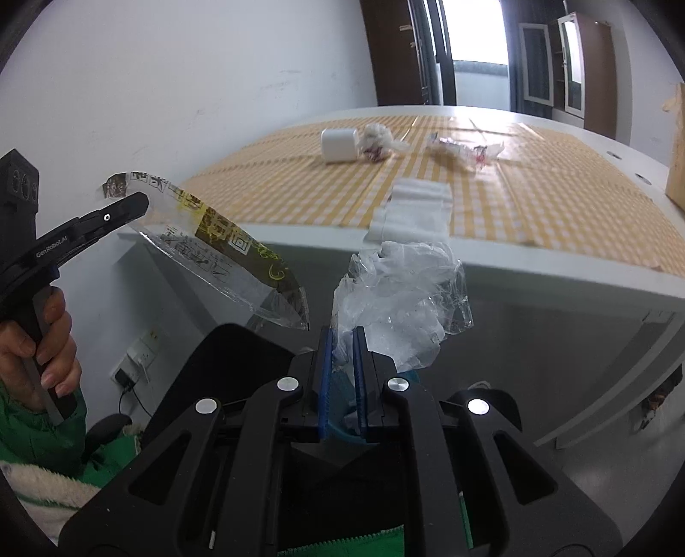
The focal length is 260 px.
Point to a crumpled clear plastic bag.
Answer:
(402,296)

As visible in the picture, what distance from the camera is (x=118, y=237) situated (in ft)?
1.732

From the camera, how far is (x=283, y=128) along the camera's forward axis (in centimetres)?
102.0

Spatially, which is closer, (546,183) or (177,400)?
(546,183)

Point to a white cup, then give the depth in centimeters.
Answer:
(339, 145), 41.4 centimeters

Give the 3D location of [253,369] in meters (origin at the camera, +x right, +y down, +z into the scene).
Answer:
(-0.166, 0.187, 0.458)

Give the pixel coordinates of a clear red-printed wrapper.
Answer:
(464, 150)

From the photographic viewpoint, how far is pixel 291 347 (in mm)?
1028

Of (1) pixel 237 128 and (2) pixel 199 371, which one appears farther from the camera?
(1) pixel 237 128

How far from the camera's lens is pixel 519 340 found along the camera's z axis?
0.835m

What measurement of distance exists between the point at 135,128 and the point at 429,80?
3141mm

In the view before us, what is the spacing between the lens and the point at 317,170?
1.415 feet

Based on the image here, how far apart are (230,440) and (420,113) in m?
1.037

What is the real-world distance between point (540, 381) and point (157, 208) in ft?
3.639

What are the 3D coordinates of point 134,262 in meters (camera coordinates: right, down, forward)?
(-0.595, -0.024, 0.586)

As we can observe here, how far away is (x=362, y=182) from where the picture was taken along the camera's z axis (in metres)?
0.356

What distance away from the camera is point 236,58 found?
72.8cm

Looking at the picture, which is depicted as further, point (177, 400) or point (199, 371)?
point (199, 371)

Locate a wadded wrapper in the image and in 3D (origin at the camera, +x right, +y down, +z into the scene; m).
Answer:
(379, 142), at (0.064, -0.215, 0.398)

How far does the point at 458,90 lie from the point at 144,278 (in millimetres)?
3886

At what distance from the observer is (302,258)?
26.7 centimetres
